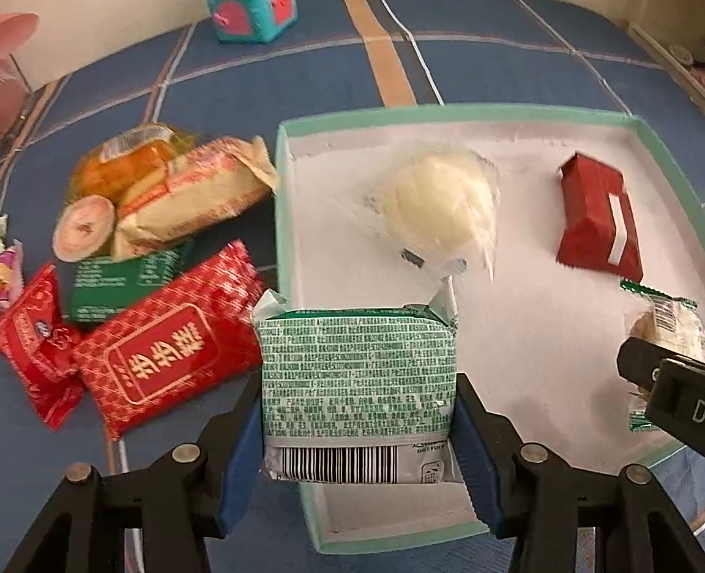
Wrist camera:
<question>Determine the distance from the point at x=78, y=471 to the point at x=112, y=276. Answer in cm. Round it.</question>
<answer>15</answer>
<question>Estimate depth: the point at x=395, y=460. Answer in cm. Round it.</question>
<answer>10</answer>
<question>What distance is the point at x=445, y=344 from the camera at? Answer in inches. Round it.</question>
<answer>4</answer>
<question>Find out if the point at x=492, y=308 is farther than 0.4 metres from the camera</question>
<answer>no</answer>
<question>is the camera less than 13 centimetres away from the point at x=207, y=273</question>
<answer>no</answer>
